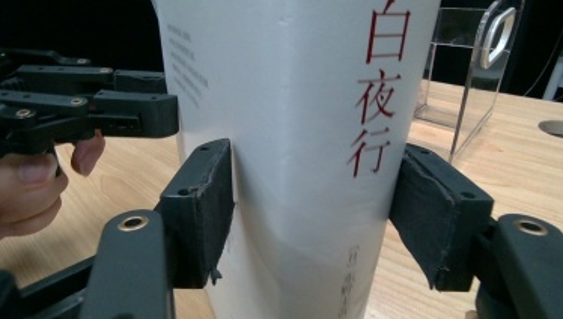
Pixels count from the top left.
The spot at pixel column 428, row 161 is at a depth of 8.7 cm.
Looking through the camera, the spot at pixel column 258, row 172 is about 8.7 cm away.
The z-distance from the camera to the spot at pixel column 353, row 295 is 10.1 cm.
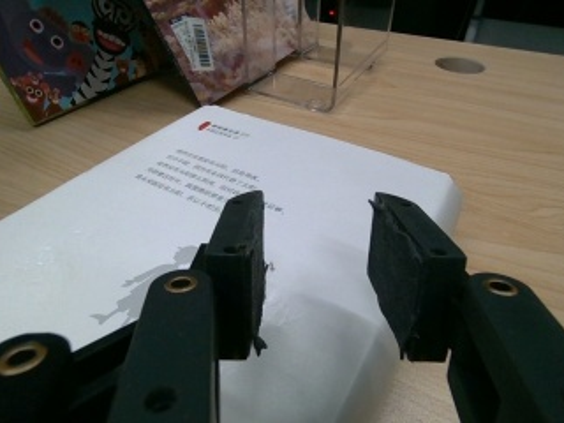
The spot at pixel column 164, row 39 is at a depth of 28.0 cm.
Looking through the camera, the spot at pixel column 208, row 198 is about 15.9 cm away.
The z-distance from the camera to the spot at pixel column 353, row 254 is 13.5 cm.
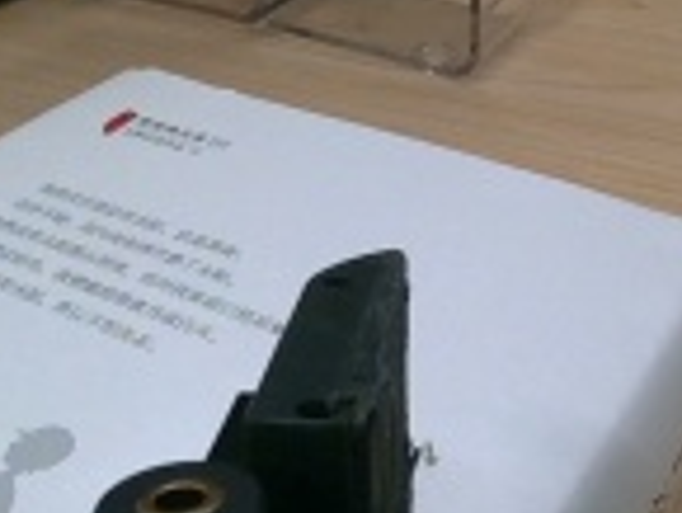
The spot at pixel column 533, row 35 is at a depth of 34.5 cm.
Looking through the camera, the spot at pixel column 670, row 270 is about 17.1 cm away.
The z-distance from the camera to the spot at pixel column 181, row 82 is 24.1 cm.
